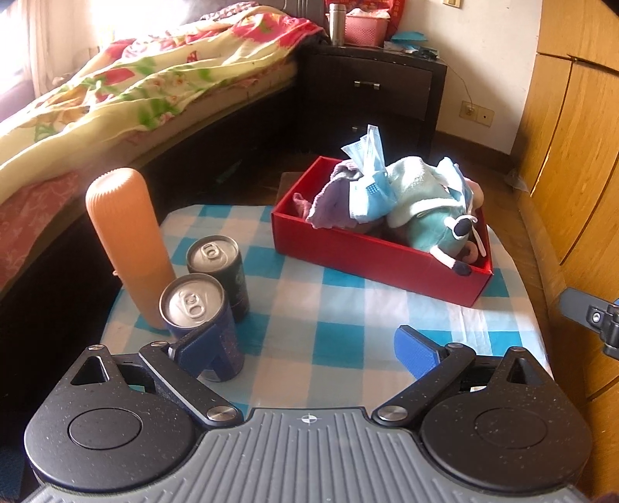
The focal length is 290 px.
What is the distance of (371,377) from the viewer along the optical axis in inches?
10.94

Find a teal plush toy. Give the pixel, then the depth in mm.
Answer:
[433, 224], 299 mm

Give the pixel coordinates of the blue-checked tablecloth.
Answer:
(310, 310)

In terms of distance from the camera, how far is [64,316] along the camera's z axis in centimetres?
32.4

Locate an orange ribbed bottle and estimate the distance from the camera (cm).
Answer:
(128, 240), 20.8 cm

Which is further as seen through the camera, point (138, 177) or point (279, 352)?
point (279, 352)

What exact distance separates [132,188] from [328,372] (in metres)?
0.249

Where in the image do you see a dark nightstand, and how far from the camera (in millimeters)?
(368, 93), 899 millimeters

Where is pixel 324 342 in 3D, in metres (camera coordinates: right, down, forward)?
(0.016, 0.087, 0.306)

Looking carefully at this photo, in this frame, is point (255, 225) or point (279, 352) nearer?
point (279, 352)

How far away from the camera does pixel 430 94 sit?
814 mm

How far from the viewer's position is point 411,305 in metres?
0.341

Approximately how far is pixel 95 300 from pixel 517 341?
610 millimetres

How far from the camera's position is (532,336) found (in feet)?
0.972

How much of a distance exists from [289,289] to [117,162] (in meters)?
0.385

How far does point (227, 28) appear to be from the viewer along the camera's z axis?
0.903 meters

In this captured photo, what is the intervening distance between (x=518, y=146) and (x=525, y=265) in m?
0.651

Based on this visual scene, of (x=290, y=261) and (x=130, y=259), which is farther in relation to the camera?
(x=290, y=261)

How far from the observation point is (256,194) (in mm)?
972

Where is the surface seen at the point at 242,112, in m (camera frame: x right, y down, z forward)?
(-0.189, -0.426, 0.730)

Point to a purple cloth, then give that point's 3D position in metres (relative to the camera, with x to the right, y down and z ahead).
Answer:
[333,201], at (0.027, -0.068, 0.320)

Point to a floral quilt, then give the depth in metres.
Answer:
(135, 85), 0.435 metres

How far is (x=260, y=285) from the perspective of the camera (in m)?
0.360
